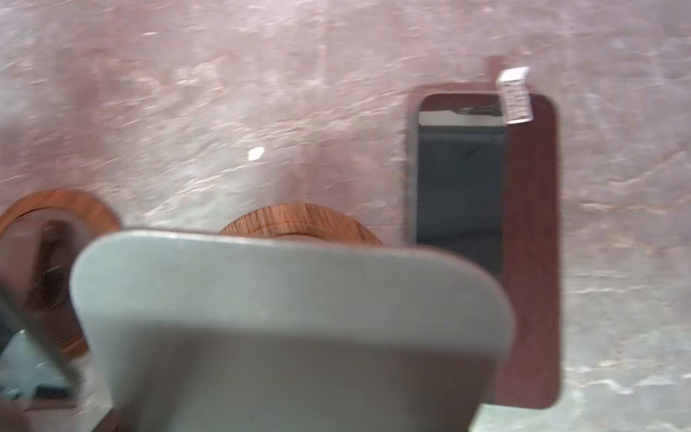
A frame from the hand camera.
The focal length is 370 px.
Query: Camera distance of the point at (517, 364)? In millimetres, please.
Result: approx. 202 millimetres
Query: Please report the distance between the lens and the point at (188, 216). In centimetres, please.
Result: approx. 19.7 centimetres
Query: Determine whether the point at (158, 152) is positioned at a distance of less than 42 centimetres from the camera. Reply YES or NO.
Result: YES
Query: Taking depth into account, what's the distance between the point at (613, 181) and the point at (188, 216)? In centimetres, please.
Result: approx. 22.5 centimetres
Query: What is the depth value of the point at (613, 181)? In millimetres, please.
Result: approx. 220 millimetres
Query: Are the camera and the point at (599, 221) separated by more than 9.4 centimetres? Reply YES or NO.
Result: YES
